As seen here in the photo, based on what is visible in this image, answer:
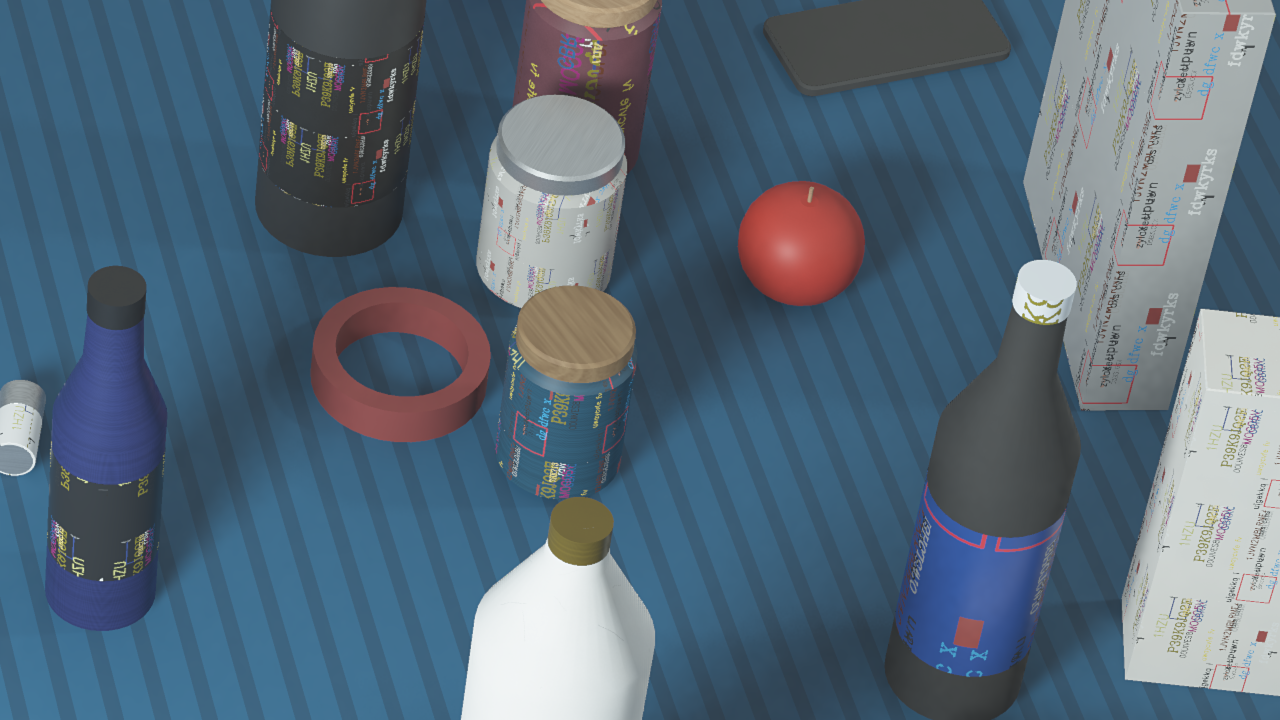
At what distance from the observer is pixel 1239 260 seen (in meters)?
2.948

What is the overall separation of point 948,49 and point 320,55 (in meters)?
0.474

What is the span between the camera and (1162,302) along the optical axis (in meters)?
2.783

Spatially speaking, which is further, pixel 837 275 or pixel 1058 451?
pixel 837 275

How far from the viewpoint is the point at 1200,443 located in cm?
256.1

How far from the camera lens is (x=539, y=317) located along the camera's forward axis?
8.813ft

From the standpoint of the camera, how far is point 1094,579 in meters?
2.745

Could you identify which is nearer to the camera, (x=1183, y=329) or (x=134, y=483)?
(x=134, y=483)

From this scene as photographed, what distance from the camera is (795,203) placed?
283.7 centimetres

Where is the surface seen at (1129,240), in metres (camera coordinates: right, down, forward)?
(0.275, -0.067, 2.744)

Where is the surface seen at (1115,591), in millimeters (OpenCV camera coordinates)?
(267, 130, 2740)

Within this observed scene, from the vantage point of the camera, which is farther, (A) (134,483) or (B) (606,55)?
(B) (606,55)

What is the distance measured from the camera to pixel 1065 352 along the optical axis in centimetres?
287.3

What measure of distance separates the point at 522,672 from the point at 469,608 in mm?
351

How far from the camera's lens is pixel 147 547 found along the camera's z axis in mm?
2604

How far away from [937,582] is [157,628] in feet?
1.387

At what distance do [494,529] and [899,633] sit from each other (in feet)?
0.790
